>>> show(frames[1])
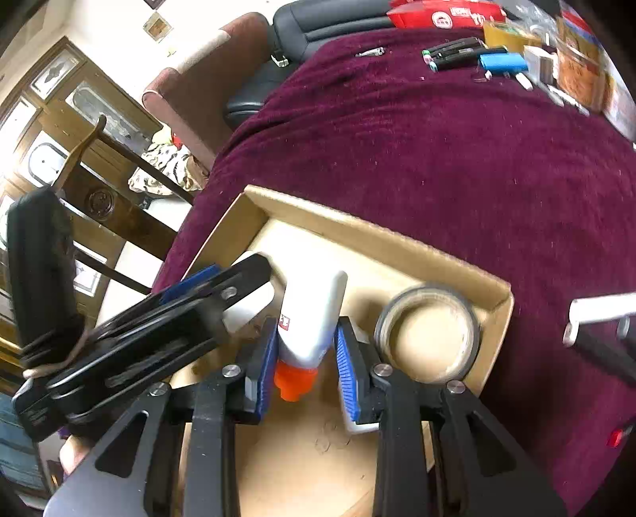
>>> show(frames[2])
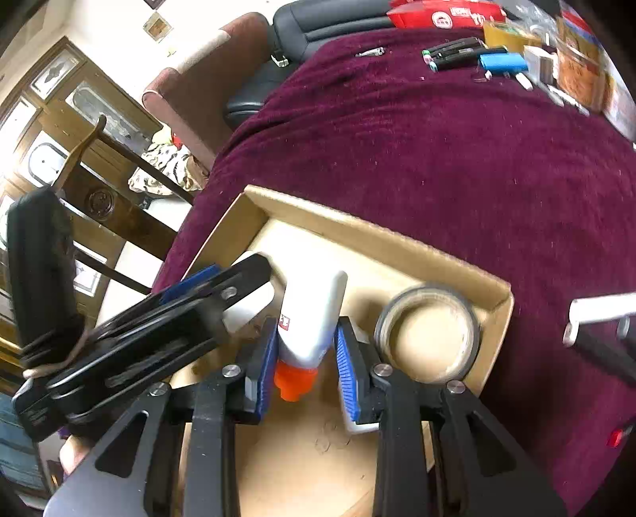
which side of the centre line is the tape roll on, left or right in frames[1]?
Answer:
right
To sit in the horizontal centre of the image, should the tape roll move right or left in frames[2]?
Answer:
left
